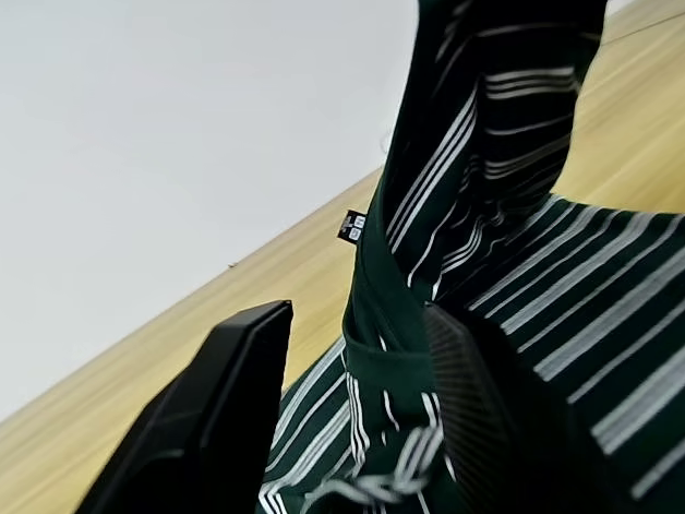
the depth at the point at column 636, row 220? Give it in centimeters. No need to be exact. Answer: 20 centimeters.
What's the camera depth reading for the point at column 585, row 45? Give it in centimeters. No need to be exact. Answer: 11 centimeters.
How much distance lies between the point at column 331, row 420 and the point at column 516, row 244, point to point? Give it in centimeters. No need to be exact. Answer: 19 centimeters.
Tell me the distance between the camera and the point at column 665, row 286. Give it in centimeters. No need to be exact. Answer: 16 centimeters.
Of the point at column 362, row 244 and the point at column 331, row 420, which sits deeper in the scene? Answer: The point at column 331, row 420.
